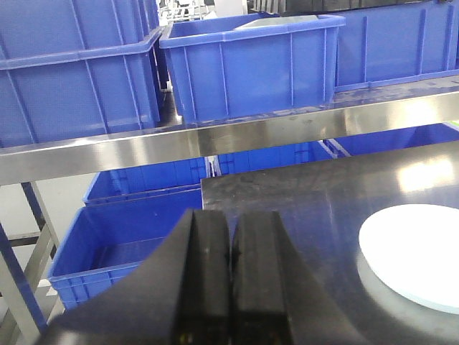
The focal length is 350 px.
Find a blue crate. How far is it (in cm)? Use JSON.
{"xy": [276, 67], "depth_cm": 68.0}
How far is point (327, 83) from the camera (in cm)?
70.2
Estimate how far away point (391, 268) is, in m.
0.422
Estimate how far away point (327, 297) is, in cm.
7.8
